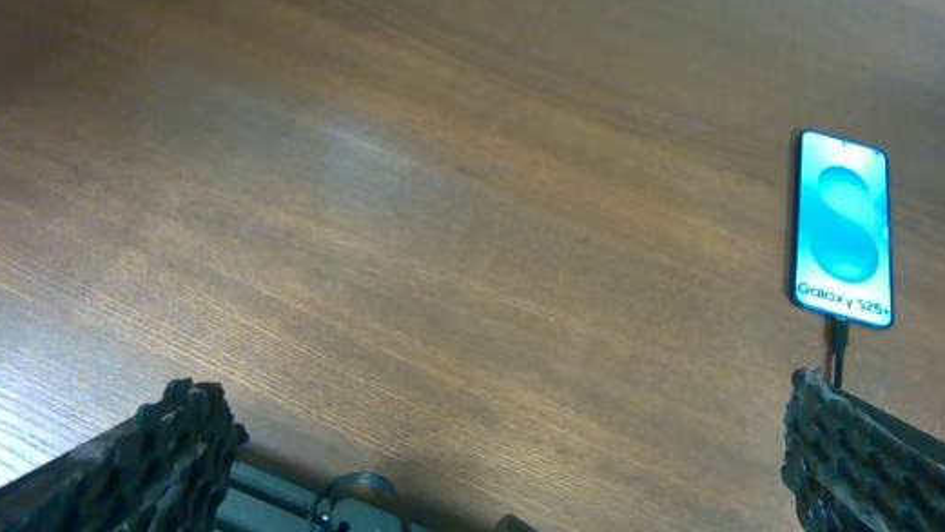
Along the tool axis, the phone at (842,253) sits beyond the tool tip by 12.3 inches.
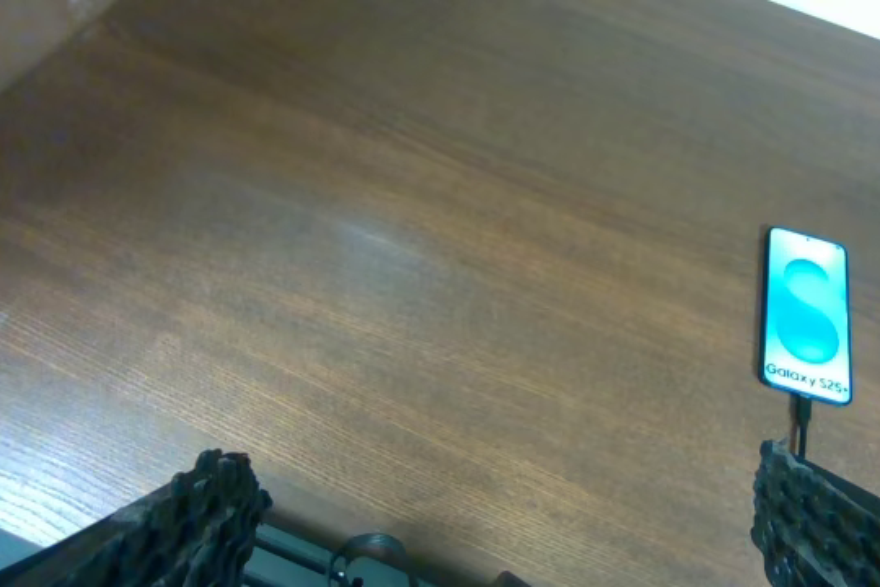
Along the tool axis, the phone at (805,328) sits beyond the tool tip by 12.6 inches.
